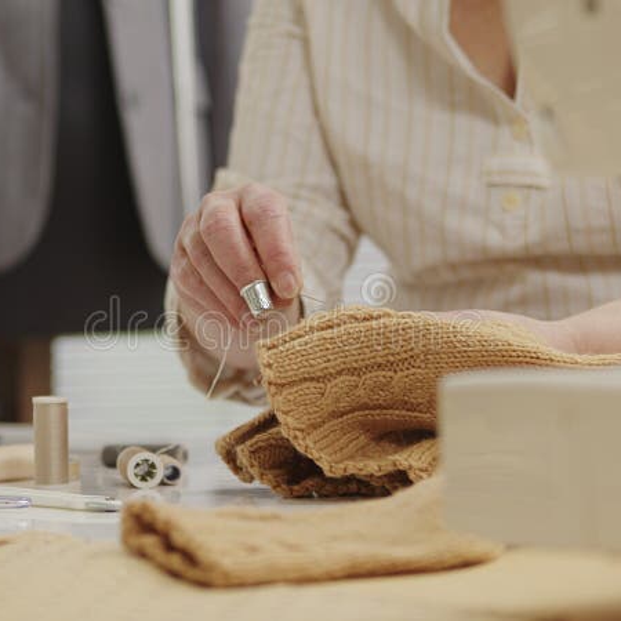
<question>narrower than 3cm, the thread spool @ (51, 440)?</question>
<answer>yes</answer>
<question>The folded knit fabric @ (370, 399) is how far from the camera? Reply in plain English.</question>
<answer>The image puts the folded knit fabric @ (370, 399) at a depth of 103.4cm.</answer>
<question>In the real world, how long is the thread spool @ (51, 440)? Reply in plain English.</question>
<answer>The maximum extent of the thread spool @ (51, 440) is roughly 5.3cm.</answer>
